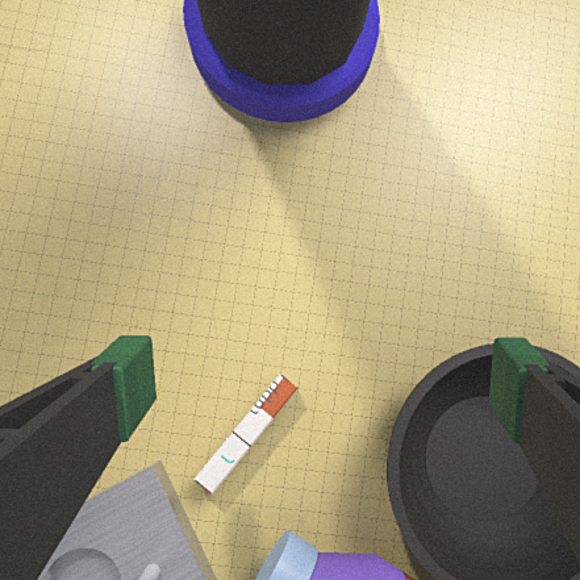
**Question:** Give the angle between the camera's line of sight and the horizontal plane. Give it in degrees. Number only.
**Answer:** 82

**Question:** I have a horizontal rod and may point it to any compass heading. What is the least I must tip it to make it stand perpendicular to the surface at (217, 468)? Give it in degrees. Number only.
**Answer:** 90

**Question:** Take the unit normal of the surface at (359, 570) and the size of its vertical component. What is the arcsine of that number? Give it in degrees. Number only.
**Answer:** 23

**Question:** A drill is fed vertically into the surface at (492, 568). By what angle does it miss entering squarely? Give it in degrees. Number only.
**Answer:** 61

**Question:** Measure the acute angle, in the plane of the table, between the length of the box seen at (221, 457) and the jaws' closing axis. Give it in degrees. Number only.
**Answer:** 51

